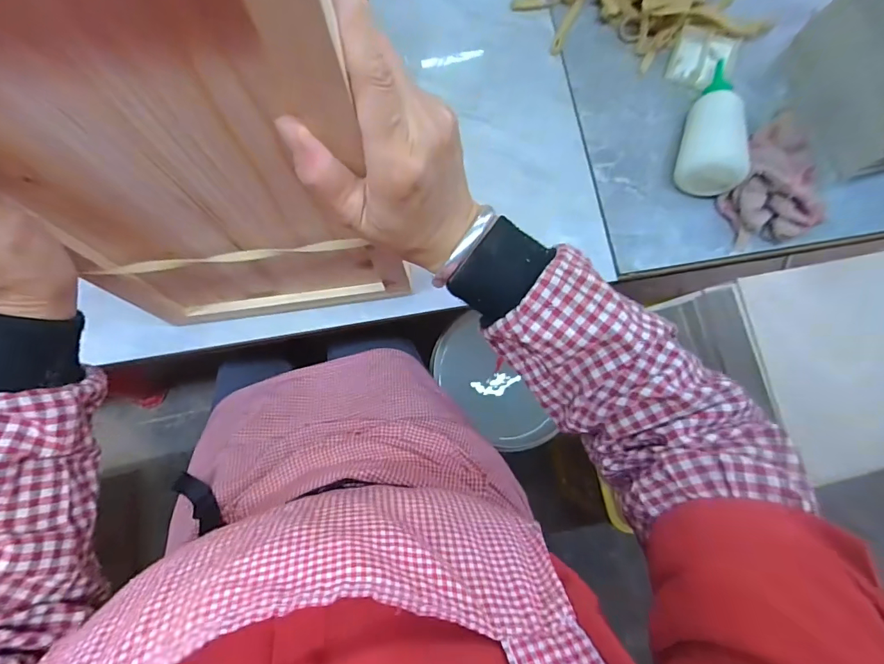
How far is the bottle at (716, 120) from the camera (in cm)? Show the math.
Edge pixels: (723, 60), (690, 195)
Physical size: about 14.8 cm
Apparent size = sqrt((723 - 690)^2 + (195 - 60)^2) = 139 px
Focal length: about 440 px
Distance = focal length * physical size / apparent size = 440 * 14.8 / 139 = 46.8 cm
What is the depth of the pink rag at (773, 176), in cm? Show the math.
Edge pixels: (757, 130), (804, 233)
Physical size: about 12.1 cm
Apparent size = sqrt((804 - 757)^2 + (233 - 130)^2) = 113 px
Distance = focal length * physical size / apparent size = 440 * 12.1 / 113 = 47.1 cm
